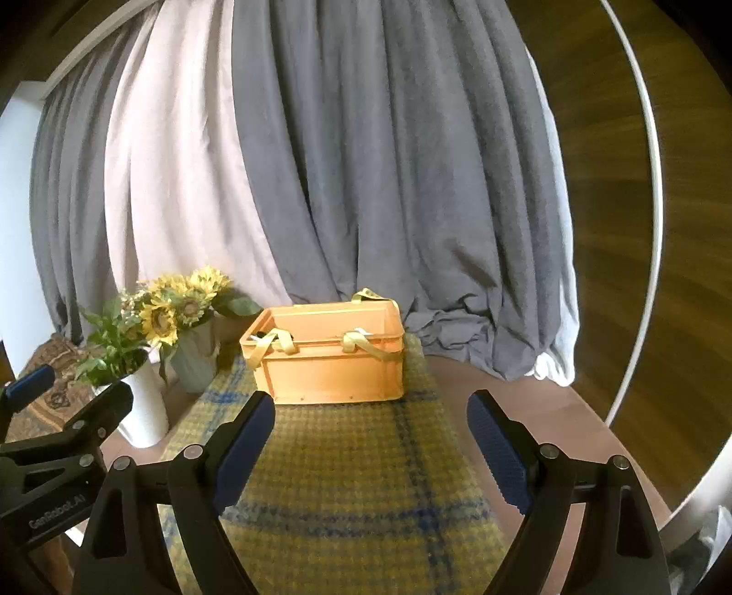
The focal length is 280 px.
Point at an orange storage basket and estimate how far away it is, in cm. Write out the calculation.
Location: (319, 372)
Edge pixels: (245, 358), (403, 349)
Apparent size = sqrt((403 - 245)^2 + (358 - 349)^2) = 158 px
True size: about 27.5 cm
Distance from the camera = focal length * true size / apparent size = 280 * 27.5 / 158 = 48.7 cm
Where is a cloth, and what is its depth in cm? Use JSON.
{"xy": [392, 129], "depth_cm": 48.1}
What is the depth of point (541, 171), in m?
0.40
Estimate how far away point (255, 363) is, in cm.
46.4
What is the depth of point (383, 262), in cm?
59.9
